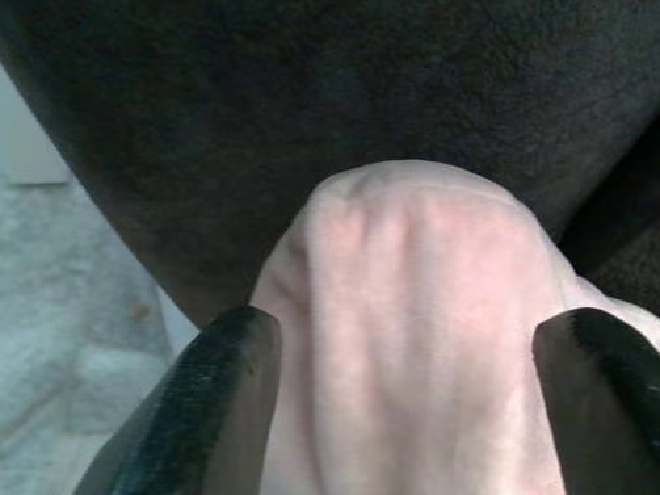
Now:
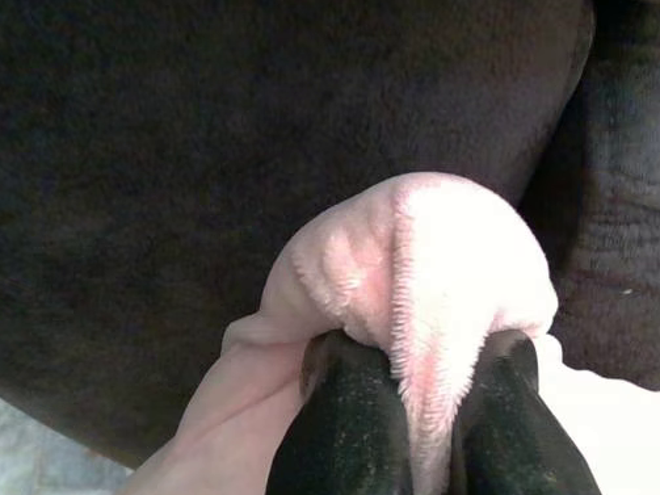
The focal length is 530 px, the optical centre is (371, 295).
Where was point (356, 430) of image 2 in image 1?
on the gripper
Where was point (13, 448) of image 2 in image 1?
[62, 300]
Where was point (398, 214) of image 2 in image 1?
moved
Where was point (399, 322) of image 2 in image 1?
moved
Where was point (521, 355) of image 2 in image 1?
on the gripper
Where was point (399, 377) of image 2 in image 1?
moved
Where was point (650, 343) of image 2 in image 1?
out of view
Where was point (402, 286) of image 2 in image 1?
moved
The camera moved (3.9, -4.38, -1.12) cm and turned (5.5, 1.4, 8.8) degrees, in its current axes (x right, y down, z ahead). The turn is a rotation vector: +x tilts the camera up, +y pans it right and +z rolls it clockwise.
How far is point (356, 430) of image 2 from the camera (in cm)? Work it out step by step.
Same point in image 1: it moves with the camera, so can't triangulate
Estimated depth ≈ 6.1 cm
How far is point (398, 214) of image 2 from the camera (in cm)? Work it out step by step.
Same point in image 1: it moved, so can't triangulate
Estimated depth ≈ 7.5 cm
